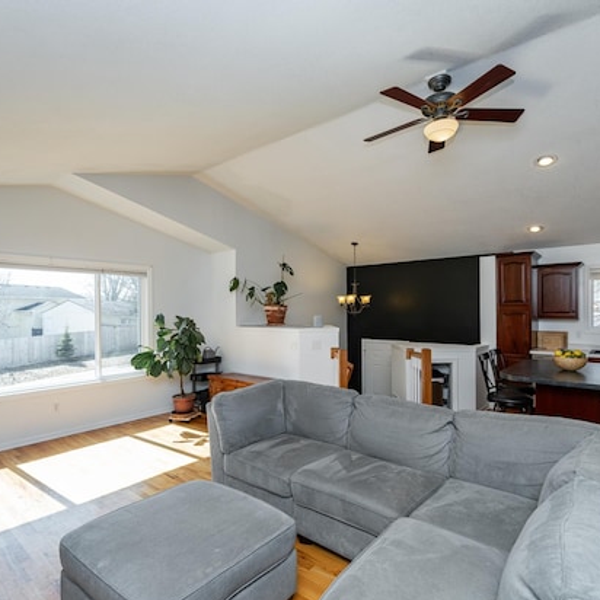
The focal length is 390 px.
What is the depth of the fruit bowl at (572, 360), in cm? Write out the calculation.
Opposite edges: (553, 360), (587, 360)
Real size: about 31.2 cm
Apparent size = 587 - 553 = 34 px
Depth = focal length * real size / apparent size = 390 * 31.2 / 34 = 357.9 cm
